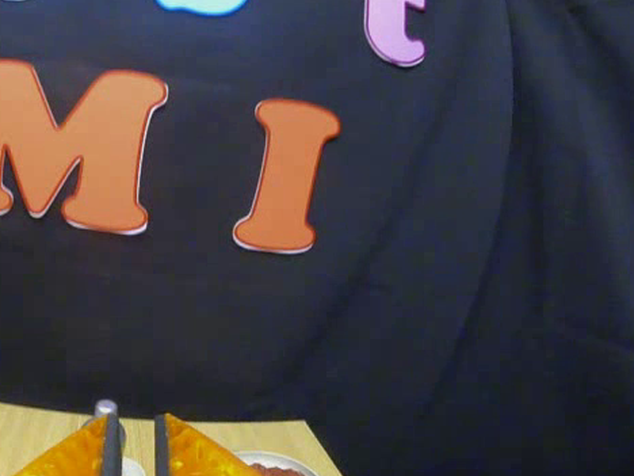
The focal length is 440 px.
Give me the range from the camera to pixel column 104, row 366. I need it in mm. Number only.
732
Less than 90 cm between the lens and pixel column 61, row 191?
Yes.
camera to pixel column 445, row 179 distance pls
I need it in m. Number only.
0.911
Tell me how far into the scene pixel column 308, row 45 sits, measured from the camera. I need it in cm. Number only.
74.3
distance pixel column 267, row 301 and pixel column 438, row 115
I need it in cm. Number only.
54.9
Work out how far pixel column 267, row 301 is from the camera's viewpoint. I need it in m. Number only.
0.818
